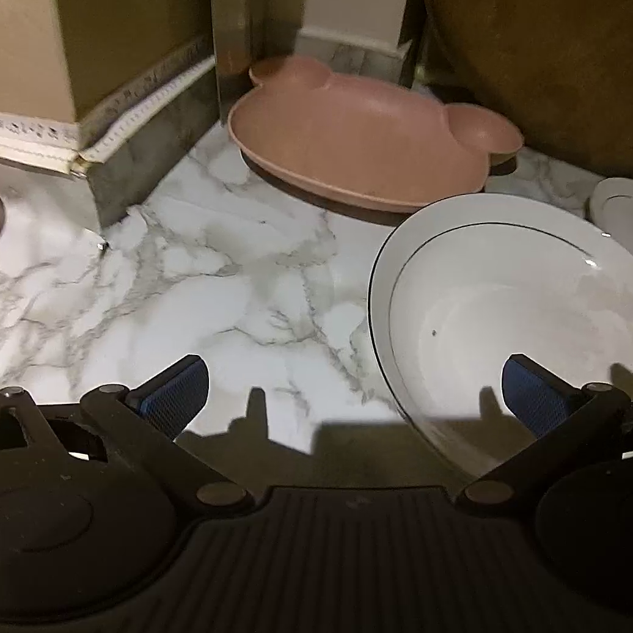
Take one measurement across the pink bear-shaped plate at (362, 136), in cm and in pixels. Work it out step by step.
Physical size: about 19.6 cm
Edges: (231, 107), (486, 180)
Size in the image = sqrt((486 - 231)^2 + (180 - 107)^2) = 265 px
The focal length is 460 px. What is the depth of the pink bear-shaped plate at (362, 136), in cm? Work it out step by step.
Distance = focal length * physical size / size in the image = 460 * 19.6 / 265 = 34.0 cm
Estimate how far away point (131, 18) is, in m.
0.23
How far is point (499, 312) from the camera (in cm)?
26.8
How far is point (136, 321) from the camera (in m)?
0.23
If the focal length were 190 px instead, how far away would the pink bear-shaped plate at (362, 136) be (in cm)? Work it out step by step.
Distance = focal length * physical size / size in the image = 190 * 19.6 / 265 = 14.1 cm
